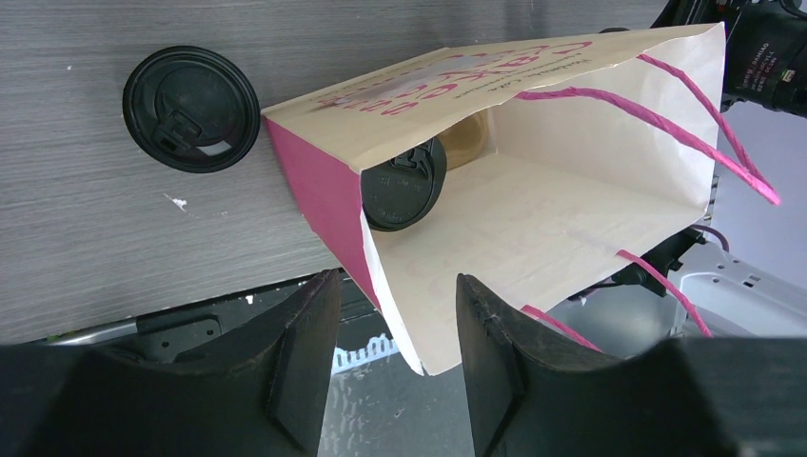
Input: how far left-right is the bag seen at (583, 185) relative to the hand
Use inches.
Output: Close to 5.5 in to the right.
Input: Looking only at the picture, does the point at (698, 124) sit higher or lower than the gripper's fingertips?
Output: The point at (698, 124) is higher in the picture.
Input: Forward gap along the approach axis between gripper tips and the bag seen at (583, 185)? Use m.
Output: 0.144 m in the pointing direction.
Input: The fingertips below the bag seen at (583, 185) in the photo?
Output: Yes.
